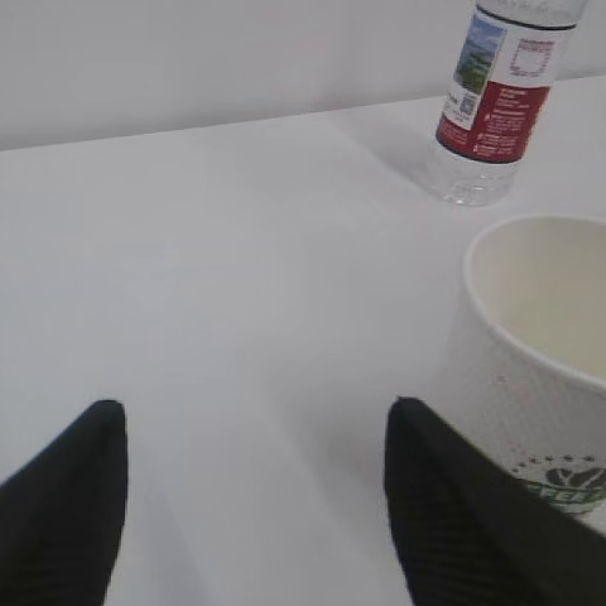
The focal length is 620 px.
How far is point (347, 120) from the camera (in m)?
0.582
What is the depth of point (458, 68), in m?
0.440
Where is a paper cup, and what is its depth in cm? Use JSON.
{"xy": [540, 384], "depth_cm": 17.5}
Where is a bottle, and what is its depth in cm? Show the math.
Location: (504, 76)
Opposite edges: (454, 74), (539, 109)
Apparent size = √((539 - 454)² + (109 - 74)²) = 92 px
True size ≈ 6.2 cm
Depth = focal length · true size / apparent size = 620 · 6.2 / 92 = 41.8 cm
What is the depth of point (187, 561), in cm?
23.7
